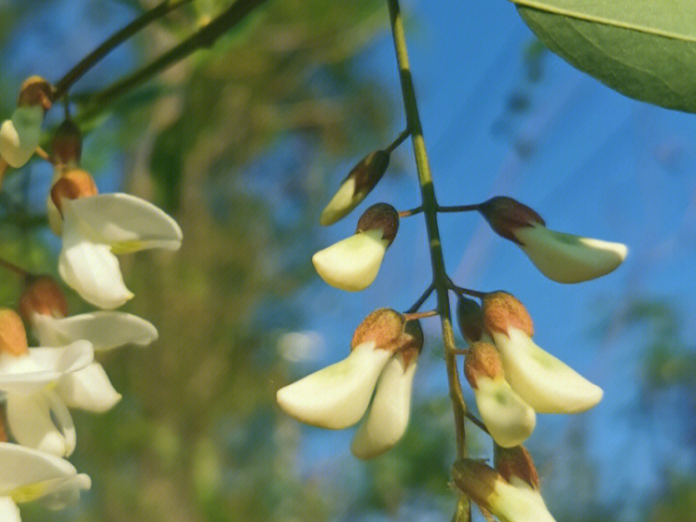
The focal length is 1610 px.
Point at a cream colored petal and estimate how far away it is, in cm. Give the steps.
Location: (336, 389)
Opposite edges: (289, 415), (388, 358)
Span in the image = sqrt((388 - 289)^2 + (415 - 358)^2) = 114 px
True span ≈ 1.4 cm
Depth = focal length * true span / span in the image = 1610 * 1.4 / 114 = 19.8 cm
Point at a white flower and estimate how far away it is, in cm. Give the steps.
Location: (552, 243)
Opposite edges: (480, 208), (612, 271)
Span in the image = sqrt((612 - 480)^2 + (271 - 208)^2) = 146 px
True span ≈ 1.8 cm
Depth = focal length * true span / span in the image = 1610 * 1.8 / 146 = 19.8 cm
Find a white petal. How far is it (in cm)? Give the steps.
Location: (95, 330)
Opposite edges: (34, 326), (157, 333)
Span in the image = sqrt((157 - 34)^2 + (333 - 326)^2) = 123 px
True span ≈ 1.6 cm
Depth = focal length * true span / span in the image = 1610 * 1.6 / 123 = 20.9 cm
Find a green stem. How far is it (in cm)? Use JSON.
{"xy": [423, 186], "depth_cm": 20.0}
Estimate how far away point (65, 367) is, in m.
0.204
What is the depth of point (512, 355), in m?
0.196
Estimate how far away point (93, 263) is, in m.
0.212
